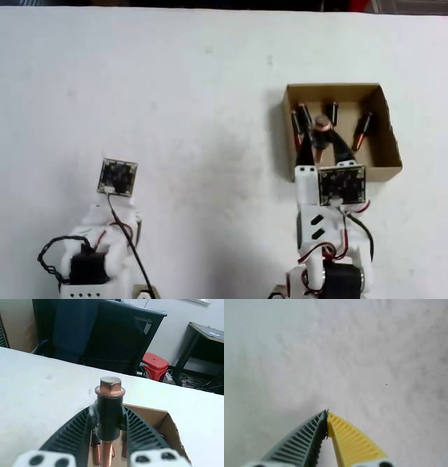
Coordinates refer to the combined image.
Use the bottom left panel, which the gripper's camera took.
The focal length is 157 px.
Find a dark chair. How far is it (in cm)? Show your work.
Location: (115, 334)
Opposite edges: (35, 318), (149, 344)
Span in the image = √((149 - 35)² + (344 - 318)²) = 117 px
Real span ≈ 49.9 cm
Depth = focal length · real span / span in the image = 157 · 49.9 / 117 = 67.0 cm
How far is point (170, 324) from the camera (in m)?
2.181
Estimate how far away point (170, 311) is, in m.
2.096
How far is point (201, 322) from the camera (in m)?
2.134
